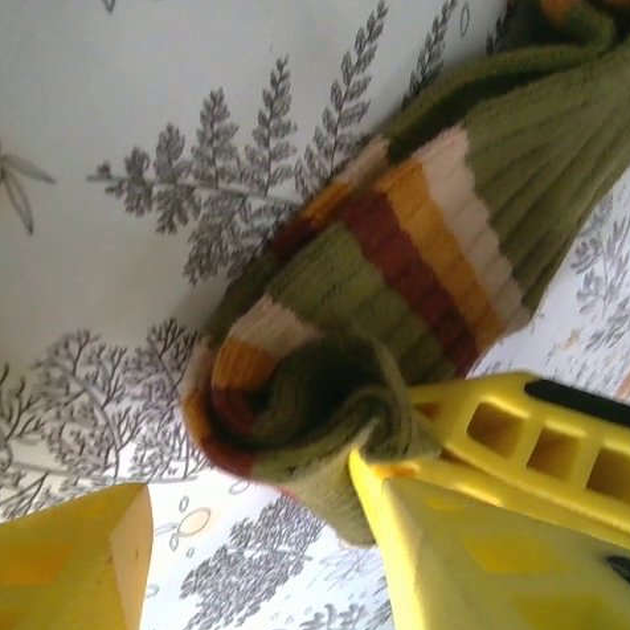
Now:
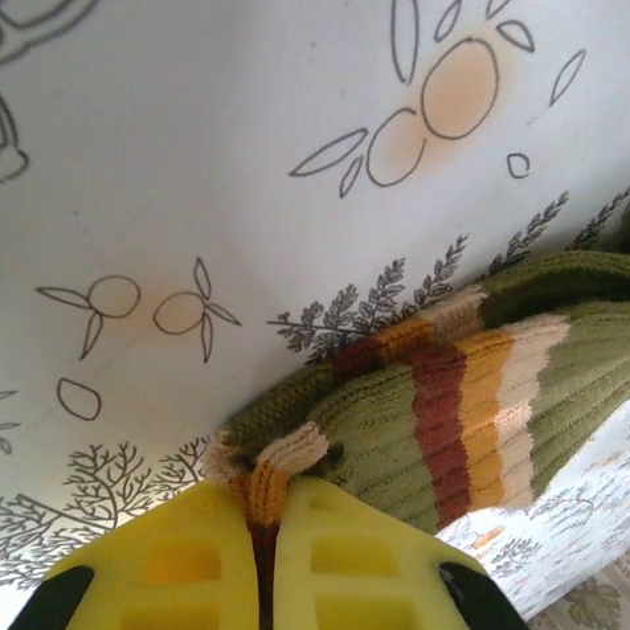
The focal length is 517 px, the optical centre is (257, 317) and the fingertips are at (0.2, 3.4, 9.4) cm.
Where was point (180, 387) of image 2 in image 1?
[14, 268]
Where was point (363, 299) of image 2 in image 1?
[193, 144]
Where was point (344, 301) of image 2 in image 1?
[171, 146]
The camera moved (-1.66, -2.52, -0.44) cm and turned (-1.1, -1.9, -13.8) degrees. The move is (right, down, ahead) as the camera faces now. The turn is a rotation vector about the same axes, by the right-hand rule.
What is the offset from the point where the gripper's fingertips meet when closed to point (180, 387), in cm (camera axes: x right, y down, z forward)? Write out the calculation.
Match in image 1: (14, 268)
Lens distortion: small
Corrected for the turn = (14, 268) rotated by (1.1, 1.9, 13.8) degrees = (53, 205)
Shift in y = 205 - 387 = -182 px
Pixels from centre = 205 - 317 = -112 px
Depth = (focal length × move down - pixels from centre × move ahead) / shift = (517 × (-2.52) - (-112) × (-0.44)) / (-182) = (-1302.84 - 49.28) / (-182) = -1352.12 / (-182) = 7.4 cm
Right of the camera = (x - centre x) × depth / focal length = (180 - 257) × 7.4 / 517 = -1.1 cm
Down from the camera = (y - centre y) × depth / focal length = (387 - 317) × 7.4 / 517 = 1.0 cm
Offset = (right, down, depth) - fingertips = (-1.1, 1.0, 7.4) - (0.2, 3.4, 9.4) = (-1.3, -2.4, -2.0) cm
Would the fingertips close on that exact spot? no
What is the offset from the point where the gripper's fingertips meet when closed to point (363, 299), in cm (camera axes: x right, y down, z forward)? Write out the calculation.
Match in image 1: (193, 144)
Lens distortion: small
Corrected for the turn = (193, 144) rotated by (1.1, 1.9, 13.8) degrees = (254, 125)
Shift in y = 125 - 299 = -174 px
Pixels from centre = 125 - 317 = -192 px
Depth = (focal length × move down - pixels from centre × move ahead) / shift = (517 × (-2.52) - (-192) × (-0.44)) / (-174) = (-1302.84 - 84.48) / (-174) = -1387.32 / (-174) = 8.0 cm
Right of the camera = (x - centre x) × depth / focal length = (363 - 257) × 8.0 / 517 = 1.6 cm
Down from the camera = (y - centre y) × depth / focal length = (299 - 317) × 8.0 / 517 = -0.3 cm
Offset = (right, down, depth) - fingertips = (1.6, -0.3, 8.0) - (0.2, 3.4, 9.4) = (1.4, -3.7, -1.4) cm
Would the fingertips close on that exact spot? no
